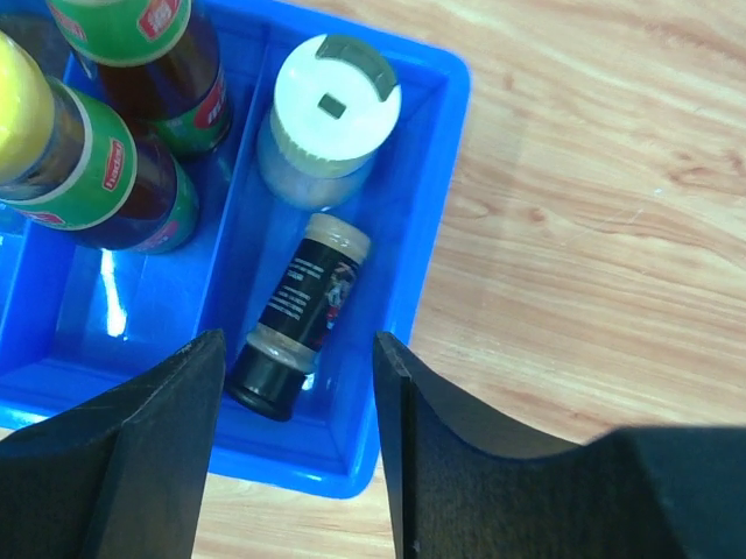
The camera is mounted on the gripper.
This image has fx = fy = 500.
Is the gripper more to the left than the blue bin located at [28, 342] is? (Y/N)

N

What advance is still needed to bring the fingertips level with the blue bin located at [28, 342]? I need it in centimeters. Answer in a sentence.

The blue bin located at [28, 342] lies ahead of the gripper tips, along the gripper axis, by 5.4 centimeters.

